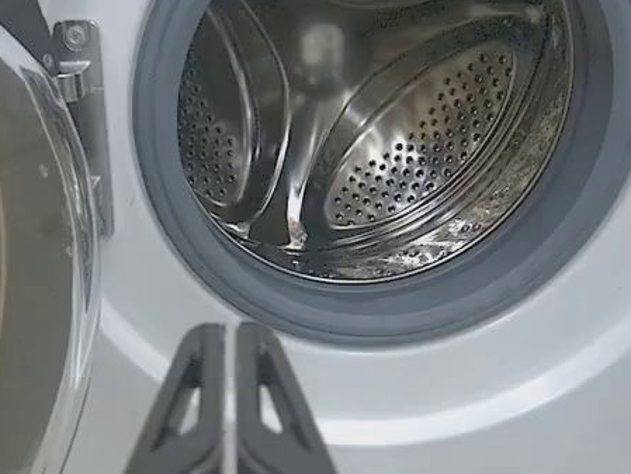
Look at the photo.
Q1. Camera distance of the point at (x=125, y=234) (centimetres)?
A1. About 47.1 centimetres.

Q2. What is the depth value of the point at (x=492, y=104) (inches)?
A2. 31.5 inches or so.

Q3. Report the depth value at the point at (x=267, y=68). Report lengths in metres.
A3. It's roughly 0.799 metres from the lens.

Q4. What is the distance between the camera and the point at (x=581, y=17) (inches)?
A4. Around 18.5 inches.

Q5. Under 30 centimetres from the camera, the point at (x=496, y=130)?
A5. No

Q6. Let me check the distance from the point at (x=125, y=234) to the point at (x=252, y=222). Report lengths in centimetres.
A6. My estimate is 40.2 centimetres.

